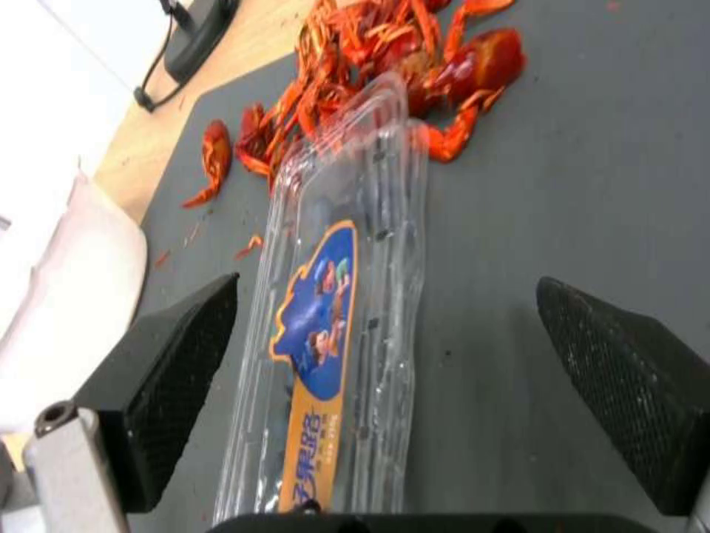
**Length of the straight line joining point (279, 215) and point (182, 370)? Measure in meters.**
0.191 metres

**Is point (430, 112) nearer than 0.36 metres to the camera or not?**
Yes

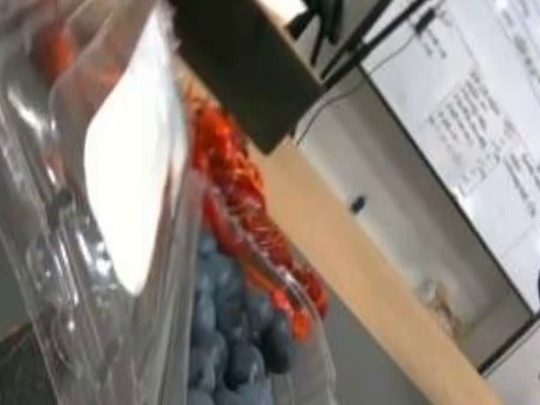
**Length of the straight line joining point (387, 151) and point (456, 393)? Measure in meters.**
2.516 metres

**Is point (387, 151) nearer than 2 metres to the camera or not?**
No

